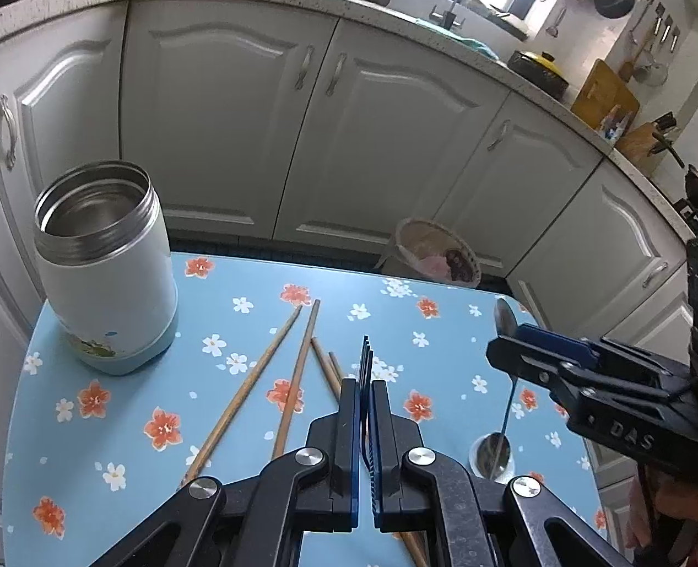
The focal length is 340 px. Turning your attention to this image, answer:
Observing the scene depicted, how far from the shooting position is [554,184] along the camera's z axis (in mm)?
944

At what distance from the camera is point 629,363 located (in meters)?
0.152

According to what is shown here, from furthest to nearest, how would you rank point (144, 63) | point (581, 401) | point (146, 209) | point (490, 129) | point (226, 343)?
1. point (490, 129)
2. point (144, 63)
3. point (226, 343)
4. point (146, 209)
5. point (581, 401)

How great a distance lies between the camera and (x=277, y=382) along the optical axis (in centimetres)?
25.9

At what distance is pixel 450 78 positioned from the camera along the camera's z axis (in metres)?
0.672

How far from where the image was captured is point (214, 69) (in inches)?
23.24

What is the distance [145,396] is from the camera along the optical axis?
21.2 centimetres

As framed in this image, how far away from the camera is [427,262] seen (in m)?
0.985

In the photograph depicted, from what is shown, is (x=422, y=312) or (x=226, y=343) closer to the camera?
(x=226, y=343)

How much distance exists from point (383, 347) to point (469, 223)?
86.5cm

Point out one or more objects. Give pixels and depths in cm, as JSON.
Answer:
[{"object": "open jar", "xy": [103, 265], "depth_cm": 14.9}]

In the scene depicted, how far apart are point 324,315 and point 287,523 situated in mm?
265

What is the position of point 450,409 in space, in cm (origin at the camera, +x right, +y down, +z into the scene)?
(9.6, 11.7, 29.3)

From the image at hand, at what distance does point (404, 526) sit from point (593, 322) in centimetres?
112.3

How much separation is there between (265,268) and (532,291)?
113.7 centimetres

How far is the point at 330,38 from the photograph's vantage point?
581 millimetres

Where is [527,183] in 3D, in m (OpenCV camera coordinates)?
(0.557, -0.327, 0.935)

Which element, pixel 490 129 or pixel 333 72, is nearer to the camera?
pixel 333 72
